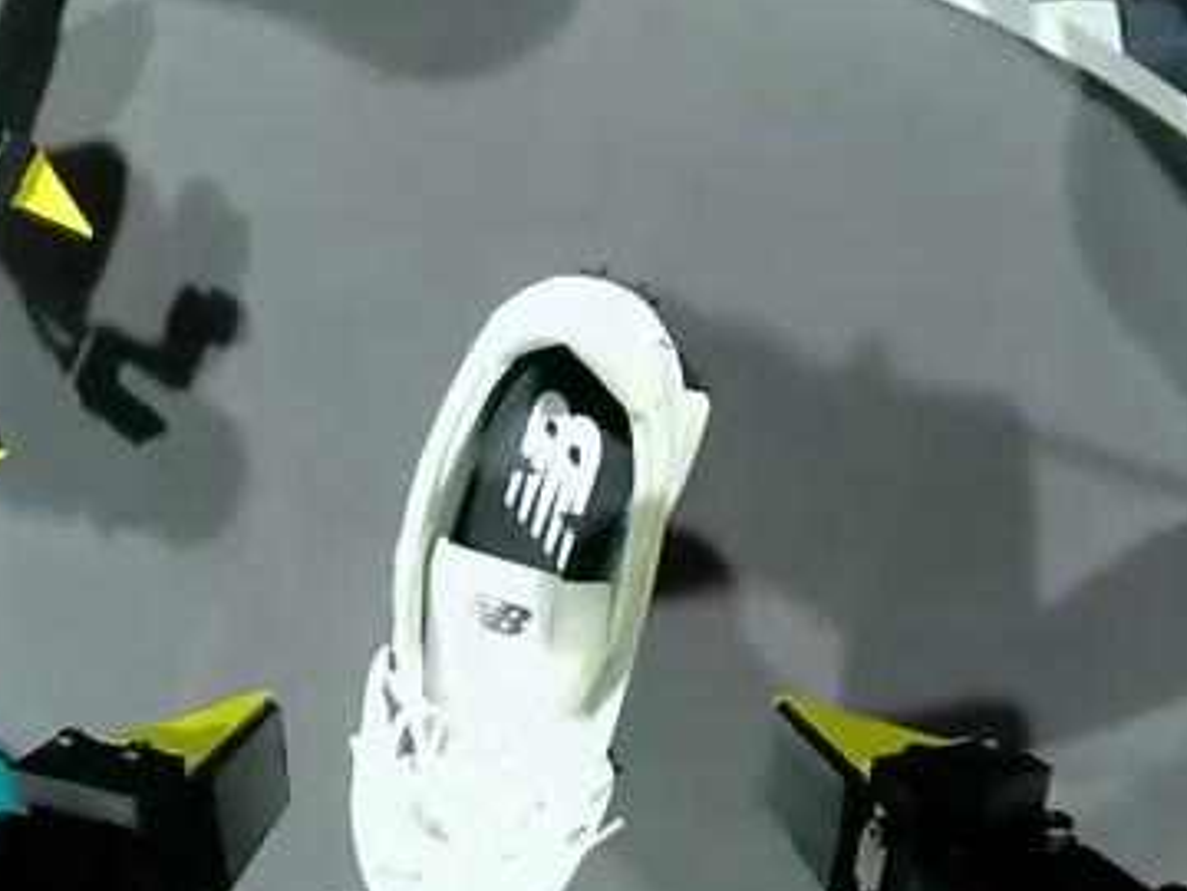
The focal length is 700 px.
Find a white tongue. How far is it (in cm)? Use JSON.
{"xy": [519, 638], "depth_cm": 20.2}
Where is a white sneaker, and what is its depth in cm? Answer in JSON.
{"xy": [555, 460], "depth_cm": 25.1}
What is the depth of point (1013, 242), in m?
0.277
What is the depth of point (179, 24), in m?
0.324
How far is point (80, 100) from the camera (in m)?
0.331
